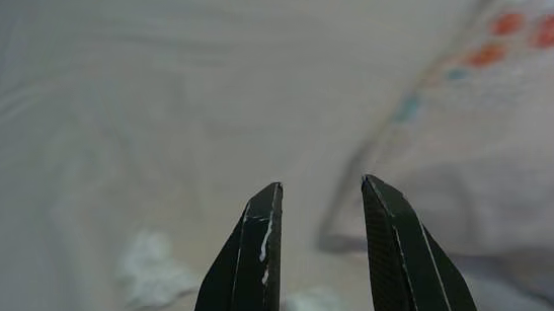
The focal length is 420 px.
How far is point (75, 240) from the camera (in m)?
0.400
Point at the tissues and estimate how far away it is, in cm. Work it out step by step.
Position in the image: (150, 269)
Edge pixels: (124, 296), (173, 257)
Span in pixels = √((173 − 124)² + (296 − 257)²) = 63 px
Actual span ≈ 5.1 cm
Depth = focal length × actual span ÷ span in pixels = 420 × 5.1 ÷ 63 = 34.0 cm
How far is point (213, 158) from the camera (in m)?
0.459
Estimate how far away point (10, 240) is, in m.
0.406
